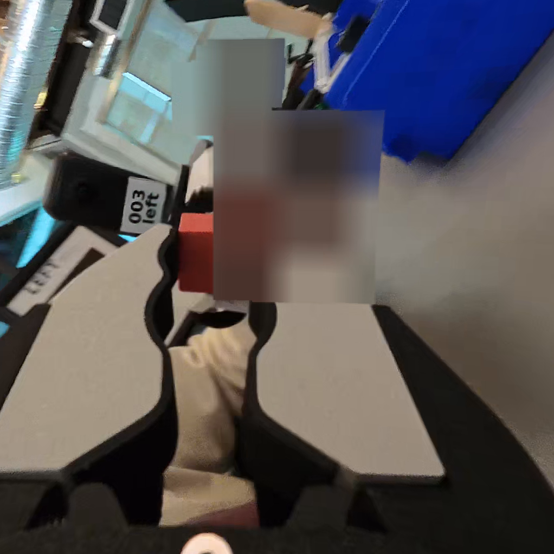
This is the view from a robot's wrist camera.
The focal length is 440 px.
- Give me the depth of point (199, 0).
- About 1157 millimeters from the camera.
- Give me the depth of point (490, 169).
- About 314 millimeters from the camera.
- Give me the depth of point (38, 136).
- About 4414 millimeters from the camera.
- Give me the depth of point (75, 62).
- About 4374 millimeters from the camera.
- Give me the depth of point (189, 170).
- About 264 millimeters from the camera.
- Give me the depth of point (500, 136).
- About 329 millimeters from the camera.
